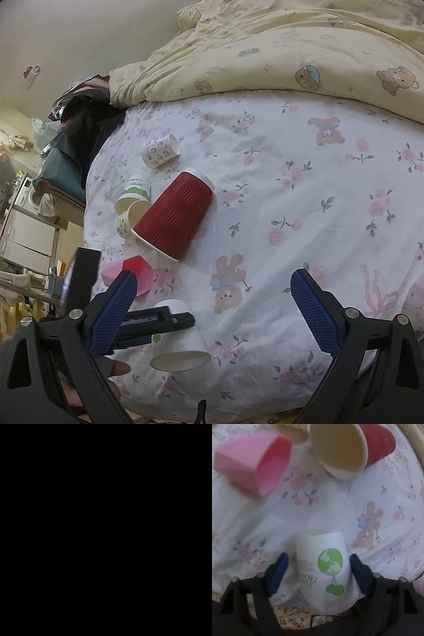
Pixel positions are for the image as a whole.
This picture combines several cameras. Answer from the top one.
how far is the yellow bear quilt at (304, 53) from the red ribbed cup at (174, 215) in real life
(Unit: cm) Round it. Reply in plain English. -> The distance from the red ribbed cup at (174, 215) to the yellow bear quilt at (304, 53) is 36 centimeters.
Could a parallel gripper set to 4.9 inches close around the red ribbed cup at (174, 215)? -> yes
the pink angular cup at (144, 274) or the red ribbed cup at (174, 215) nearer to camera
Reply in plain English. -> Of the red ribbed cup at (174, 215) and the pink angular cup at (144, 274), the one nearer the lens is the red ribbed cup.
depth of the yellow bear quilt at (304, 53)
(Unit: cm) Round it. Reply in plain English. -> In camera coordinates, the yellow bear quilt at (304, 53) has a depth of 25 centimeters.
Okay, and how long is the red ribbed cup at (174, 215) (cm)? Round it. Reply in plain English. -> In the real world, the longest dimension of the red ribbed cup at (174, 215) is about 12 centimeters.
